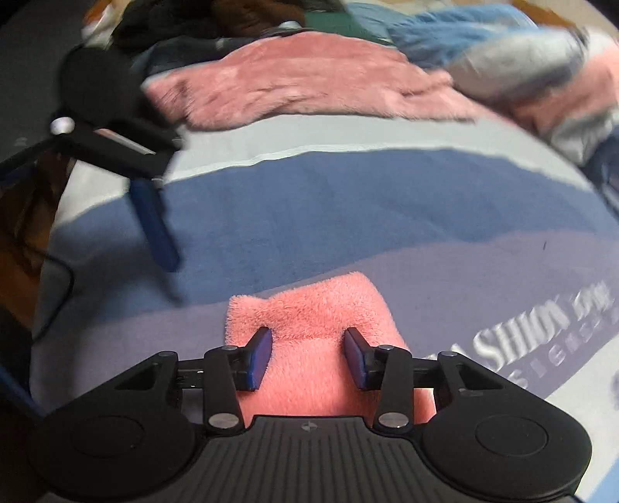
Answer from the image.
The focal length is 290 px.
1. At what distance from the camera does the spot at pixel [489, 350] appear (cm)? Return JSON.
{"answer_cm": 17.1}
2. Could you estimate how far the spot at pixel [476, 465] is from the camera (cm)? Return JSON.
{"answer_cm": 4.0}
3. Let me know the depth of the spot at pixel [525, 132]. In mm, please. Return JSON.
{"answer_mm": 441}
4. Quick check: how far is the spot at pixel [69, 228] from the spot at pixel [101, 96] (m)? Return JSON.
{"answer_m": 0.207}
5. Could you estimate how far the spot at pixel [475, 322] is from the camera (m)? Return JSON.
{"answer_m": 0.185}
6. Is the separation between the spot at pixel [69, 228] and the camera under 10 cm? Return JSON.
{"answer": false}
